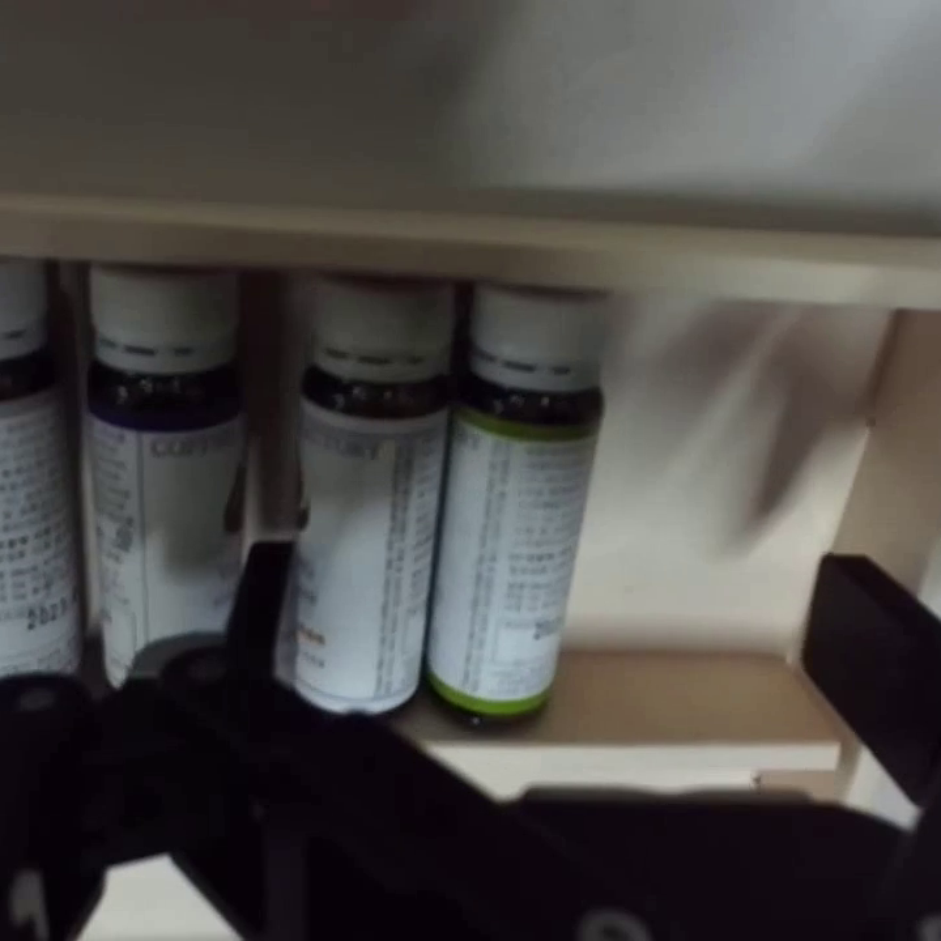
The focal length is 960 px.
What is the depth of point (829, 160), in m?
0.157
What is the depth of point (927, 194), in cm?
16.2
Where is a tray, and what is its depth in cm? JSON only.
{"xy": [320, 233], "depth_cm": 13.0}
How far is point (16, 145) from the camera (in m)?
0.145
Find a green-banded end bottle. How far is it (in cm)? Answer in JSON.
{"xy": [511, 563], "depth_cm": 15.6}
